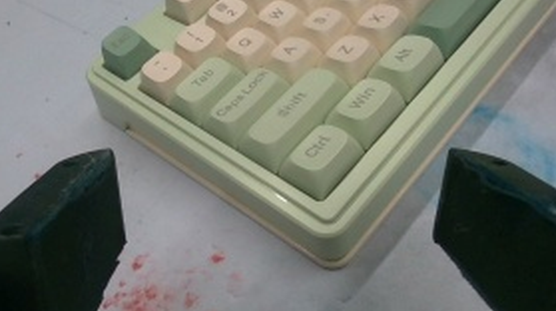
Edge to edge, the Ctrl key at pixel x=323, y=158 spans 22 mm.
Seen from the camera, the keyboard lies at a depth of 158 mm.
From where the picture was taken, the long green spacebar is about 151 mm away.
